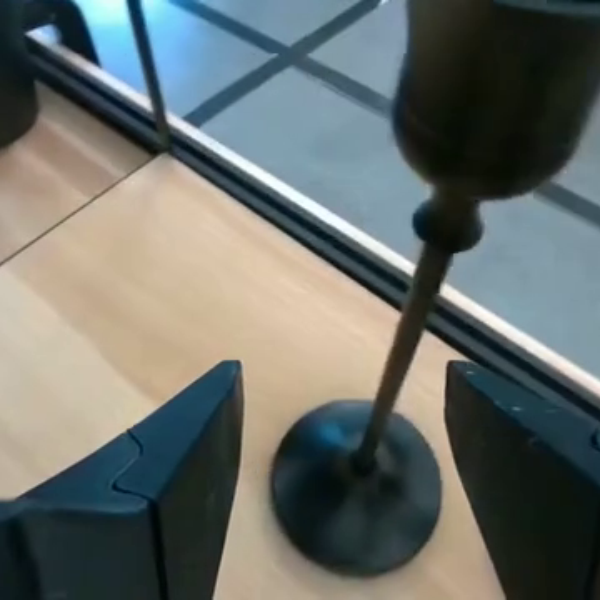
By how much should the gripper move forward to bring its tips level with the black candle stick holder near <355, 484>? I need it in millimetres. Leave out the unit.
79
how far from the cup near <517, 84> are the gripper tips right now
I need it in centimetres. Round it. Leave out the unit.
7
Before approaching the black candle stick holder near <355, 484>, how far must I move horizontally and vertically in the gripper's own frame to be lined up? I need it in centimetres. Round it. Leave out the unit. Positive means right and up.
[+1, -9]
